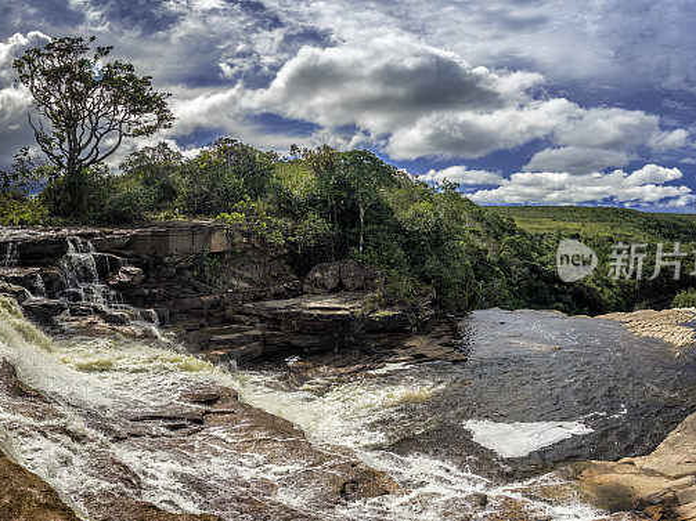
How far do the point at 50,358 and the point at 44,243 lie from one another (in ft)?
20.5

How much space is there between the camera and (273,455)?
24.8 feet

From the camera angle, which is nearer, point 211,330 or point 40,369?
point 40,369

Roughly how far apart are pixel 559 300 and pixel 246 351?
4491 centimetres

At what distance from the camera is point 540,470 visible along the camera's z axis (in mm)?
8876

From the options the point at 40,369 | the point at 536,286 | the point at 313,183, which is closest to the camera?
the point at 40,369

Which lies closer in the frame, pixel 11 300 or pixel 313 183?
pixel 11 300

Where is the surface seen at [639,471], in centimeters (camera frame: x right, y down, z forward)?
(456, 333, 831)

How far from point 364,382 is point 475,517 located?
7555 mm

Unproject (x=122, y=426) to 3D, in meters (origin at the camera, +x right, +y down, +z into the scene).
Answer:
(-3.42, 2.51, 7.35)

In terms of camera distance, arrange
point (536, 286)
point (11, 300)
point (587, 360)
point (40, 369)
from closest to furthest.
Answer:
1. point (40, 369)
2. point (11, 300)
3. point (587, 360)
4. point (536, 286)

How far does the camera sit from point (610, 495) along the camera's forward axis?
24.2 feet

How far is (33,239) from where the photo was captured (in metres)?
14.2

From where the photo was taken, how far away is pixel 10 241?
45.0 feet

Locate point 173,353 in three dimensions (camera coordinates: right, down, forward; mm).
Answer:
(-4264, 2254, 11954)

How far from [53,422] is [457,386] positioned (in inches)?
399

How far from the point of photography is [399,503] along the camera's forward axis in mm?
6705

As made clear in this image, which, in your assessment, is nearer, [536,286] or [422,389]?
[422,389]

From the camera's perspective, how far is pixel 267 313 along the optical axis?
56.4 ft

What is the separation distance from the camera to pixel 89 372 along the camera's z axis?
382 inches

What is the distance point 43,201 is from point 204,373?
18.8m

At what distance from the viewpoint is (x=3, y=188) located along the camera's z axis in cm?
2410

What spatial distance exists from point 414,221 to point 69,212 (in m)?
17.0
